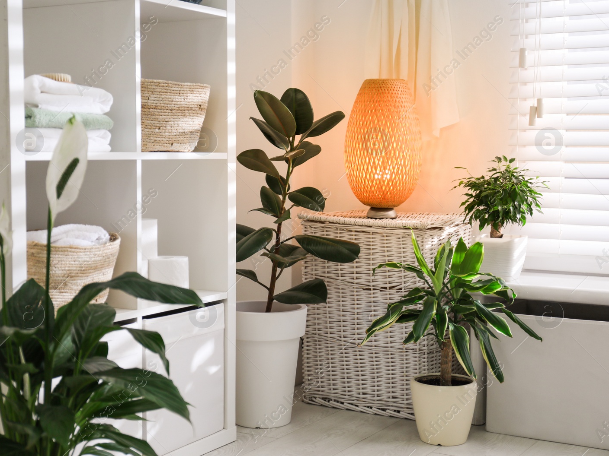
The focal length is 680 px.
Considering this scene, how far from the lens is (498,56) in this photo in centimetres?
277

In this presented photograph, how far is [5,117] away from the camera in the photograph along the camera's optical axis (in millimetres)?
1556

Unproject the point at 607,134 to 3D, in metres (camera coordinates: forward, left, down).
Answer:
(2.61, -1.14, -0.35)

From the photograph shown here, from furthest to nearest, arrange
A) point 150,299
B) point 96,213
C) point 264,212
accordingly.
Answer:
1. point 264,212
2. point 96,213
3. point 150,299

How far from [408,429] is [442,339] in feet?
1.60

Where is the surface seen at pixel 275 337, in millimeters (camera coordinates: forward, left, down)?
(2401, 101, 384)

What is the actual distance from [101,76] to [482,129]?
157cm

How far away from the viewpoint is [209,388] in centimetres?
223

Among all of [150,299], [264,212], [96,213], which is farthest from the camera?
[264,212]

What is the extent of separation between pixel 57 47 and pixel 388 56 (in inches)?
54.3

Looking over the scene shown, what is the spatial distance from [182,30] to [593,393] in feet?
5.99

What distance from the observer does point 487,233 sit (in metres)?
2.78

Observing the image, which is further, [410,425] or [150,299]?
[410,425]

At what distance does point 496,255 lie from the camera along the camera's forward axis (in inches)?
96.3

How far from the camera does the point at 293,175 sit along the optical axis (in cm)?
294

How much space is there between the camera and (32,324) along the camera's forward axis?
1374 mm

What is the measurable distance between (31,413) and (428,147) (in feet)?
6.64

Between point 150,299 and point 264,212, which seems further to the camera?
point 264,212

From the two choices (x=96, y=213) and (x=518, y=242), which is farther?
(x=518, y=242)

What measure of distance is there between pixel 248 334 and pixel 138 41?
3.47 feet

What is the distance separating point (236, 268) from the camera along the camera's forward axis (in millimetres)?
2680

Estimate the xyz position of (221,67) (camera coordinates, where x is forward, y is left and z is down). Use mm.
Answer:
(2241, 272, -530)

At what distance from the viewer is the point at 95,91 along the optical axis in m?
1.80
